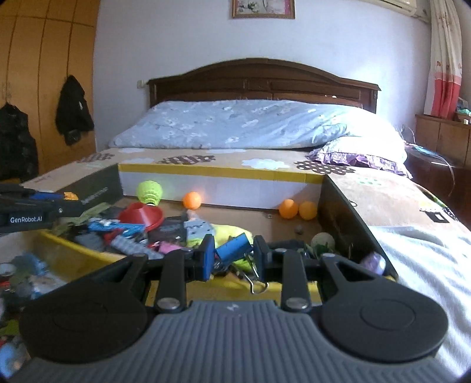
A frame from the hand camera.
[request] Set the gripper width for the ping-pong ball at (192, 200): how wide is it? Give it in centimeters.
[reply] 4.3 cm
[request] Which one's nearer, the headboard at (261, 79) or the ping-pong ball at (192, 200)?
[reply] The ping-pong ball
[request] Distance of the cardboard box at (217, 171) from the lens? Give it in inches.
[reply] 18.9 in
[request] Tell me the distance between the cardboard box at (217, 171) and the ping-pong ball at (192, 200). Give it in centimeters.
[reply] 8.4 cm
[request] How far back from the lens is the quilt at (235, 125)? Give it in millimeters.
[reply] 1321 mm
